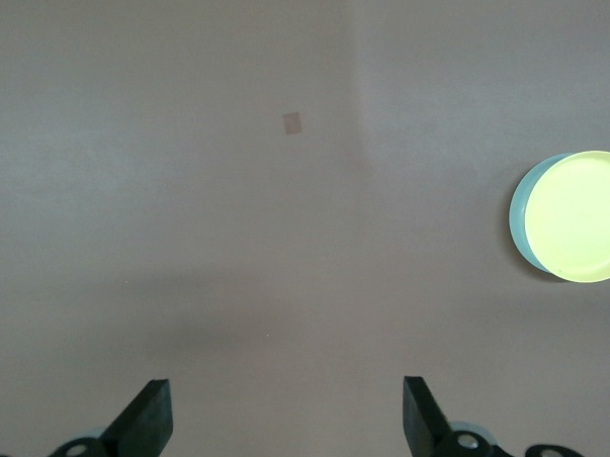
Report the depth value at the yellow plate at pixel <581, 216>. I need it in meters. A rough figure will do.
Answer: ~0.56 meters.
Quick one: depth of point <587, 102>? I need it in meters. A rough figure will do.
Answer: ~0.56 meters.
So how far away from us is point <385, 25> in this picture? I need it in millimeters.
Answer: ~553 millimeters.
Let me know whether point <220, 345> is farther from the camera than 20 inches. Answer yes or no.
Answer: Yes.
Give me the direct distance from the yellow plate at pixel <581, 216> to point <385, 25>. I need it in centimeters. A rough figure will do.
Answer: ~39 centimeters.
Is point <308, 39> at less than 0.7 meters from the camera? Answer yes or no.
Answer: Yes.
